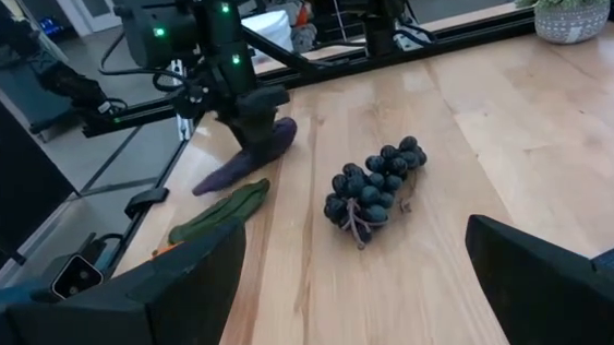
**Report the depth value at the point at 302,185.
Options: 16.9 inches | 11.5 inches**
16.9 inches

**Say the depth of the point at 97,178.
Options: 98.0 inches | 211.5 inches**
98.0 inches

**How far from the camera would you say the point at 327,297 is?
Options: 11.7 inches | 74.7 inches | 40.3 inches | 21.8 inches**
11.7 inches

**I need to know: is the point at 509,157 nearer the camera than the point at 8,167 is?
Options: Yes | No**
Yes

